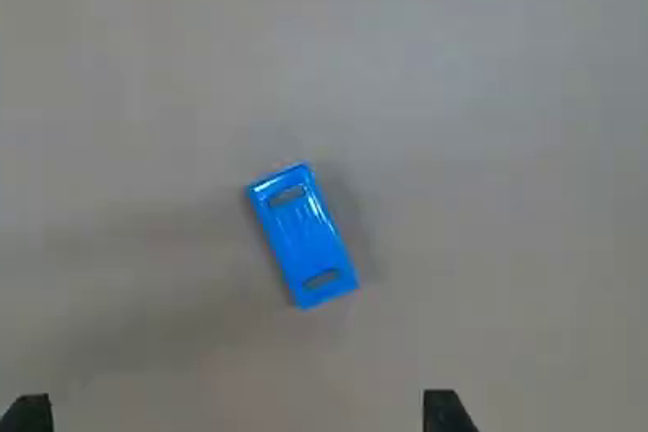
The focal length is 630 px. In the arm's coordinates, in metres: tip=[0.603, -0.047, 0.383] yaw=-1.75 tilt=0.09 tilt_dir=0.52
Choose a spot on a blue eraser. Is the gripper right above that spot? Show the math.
Blue eraser: pixel (306, 244)
Spot straight below the gripper: (292, 223)
Error right in the picture ≈ 0.011 m
Error up in the picture ≈ -0.016 m
Picture right, in the arm's axes = (cos(yaw), sin(yaw)) = (cos(-1.75), sin(-1.75)) = (-0.178, -0.984)
Picture up, in the arm's axes = (-sin(yaw), cos(yaw)) = (0.984, -0.178)
Move = error right × picture right + error up × picture up = 0.011 × (-0.178, -0.984) + (-0.016) × (0.984, -0.178) = (-0.018, -0.008) m
Goal = tip + move = (0.603, -0.047) + (-0.018, -0.008) = (0.585, -0.055) m
Distance to move = √((-0.018)² + (-0.008)²) = 0.01970 m
Lined up (within 0.02 m)? 0.01970 < 0.02, so yes
